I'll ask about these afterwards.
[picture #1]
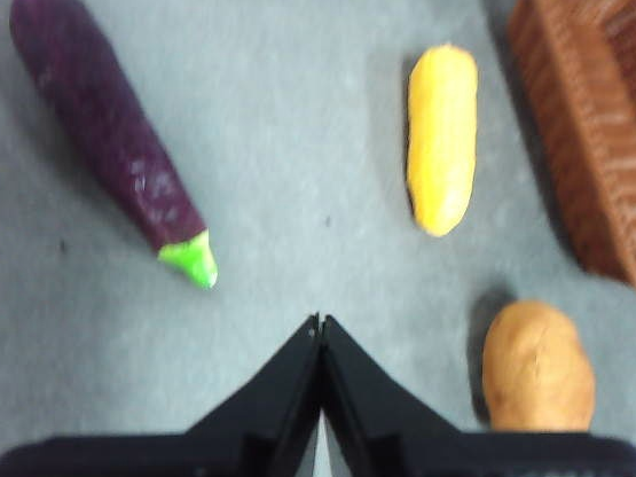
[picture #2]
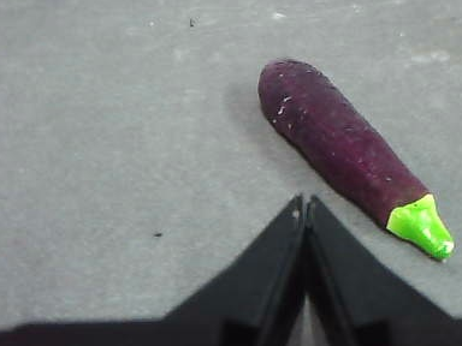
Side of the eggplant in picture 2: right.
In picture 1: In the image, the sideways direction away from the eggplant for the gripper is right.
